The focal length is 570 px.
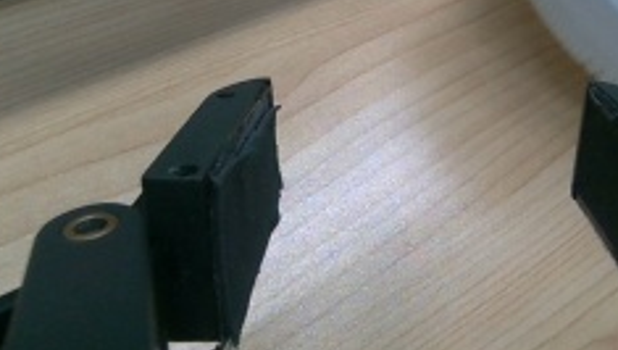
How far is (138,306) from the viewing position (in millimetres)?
65

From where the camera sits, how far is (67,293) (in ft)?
0.222

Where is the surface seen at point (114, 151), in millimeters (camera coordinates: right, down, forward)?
(-56, -7, 178)

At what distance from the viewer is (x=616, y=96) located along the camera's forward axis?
0.092 metres

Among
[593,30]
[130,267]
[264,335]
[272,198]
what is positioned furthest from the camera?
[593,30]

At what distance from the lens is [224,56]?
19.8 centimetres

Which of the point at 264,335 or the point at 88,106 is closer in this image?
the point at 264,335

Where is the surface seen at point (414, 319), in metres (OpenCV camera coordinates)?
(0.031, 0.041, 0.164)

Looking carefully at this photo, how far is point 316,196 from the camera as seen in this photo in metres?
0.179

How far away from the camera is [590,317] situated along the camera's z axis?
170 mm

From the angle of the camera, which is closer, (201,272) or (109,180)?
(201,272)

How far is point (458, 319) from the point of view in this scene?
166 mm

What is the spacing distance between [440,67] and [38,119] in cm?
13.3

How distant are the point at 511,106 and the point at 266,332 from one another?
11.8 centimetres

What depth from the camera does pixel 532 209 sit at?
0.185 metres

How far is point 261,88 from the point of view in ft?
0.343

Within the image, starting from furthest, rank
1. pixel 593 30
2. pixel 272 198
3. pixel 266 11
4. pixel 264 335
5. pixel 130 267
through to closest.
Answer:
pixel 266 11, pixel 593 30, pixel 264 335, pixel 272 198, pixel 130 267

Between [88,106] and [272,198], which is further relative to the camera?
[88,106]

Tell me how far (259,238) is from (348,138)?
0.310ft

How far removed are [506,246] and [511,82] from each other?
0.067 m

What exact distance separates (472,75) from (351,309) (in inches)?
3.94

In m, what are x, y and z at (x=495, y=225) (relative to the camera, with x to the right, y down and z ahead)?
(0.061, 0.016, 0.181)

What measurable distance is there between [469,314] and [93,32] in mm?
149
